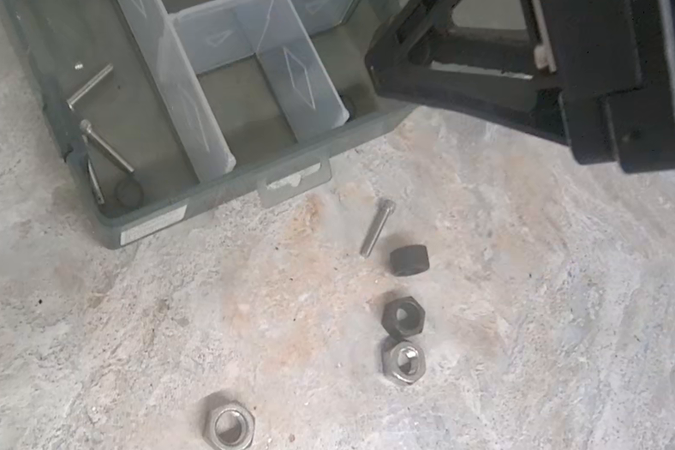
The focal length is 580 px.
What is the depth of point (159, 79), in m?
0.305
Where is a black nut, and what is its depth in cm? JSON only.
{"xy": [400, 316], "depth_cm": 32.9}
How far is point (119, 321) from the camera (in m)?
0.290
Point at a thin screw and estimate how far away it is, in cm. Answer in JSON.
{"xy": [383, 206], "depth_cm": 34.0}
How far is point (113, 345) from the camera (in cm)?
28.8
